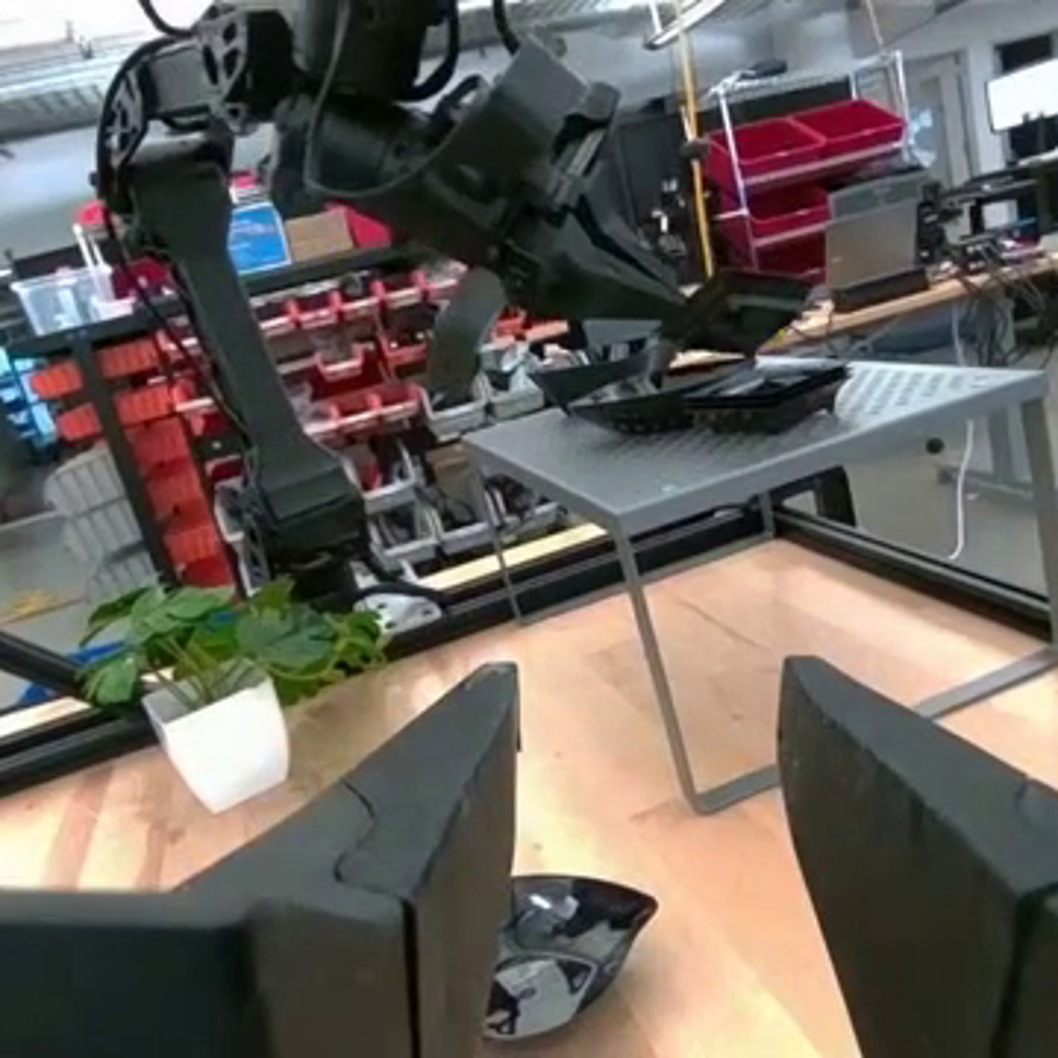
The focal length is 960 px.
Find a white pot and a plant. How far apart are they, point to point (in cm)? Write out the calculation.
White pot: pixel (227, 739), depth ≈ 53.8 cm
Plant: pixel (213, 645), depth ≈ 54.3 cm
Offset across the image ≈ 5.3 cm
Depth offset = 54.3 − 53.8 = 0.5 cm
Distance = √(offset across the image² + depth offset²) = √(5.3² + 0.5²) = 5.3 cm
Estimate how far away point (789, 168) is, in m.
3.755
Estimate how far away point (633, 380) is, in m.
0.564
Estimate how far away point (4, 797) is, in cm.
64.6
